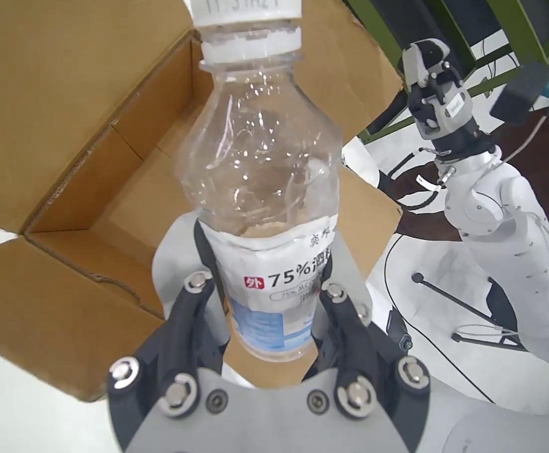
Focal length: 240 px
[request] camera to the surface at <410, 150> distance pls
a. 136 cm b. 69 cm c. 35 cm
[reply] a
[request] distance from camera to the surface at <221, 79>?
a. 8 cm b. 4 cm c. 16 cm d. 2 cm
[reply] a
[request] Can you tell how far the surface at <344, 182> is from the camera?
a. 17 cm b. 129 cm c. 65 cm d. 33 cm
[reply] d
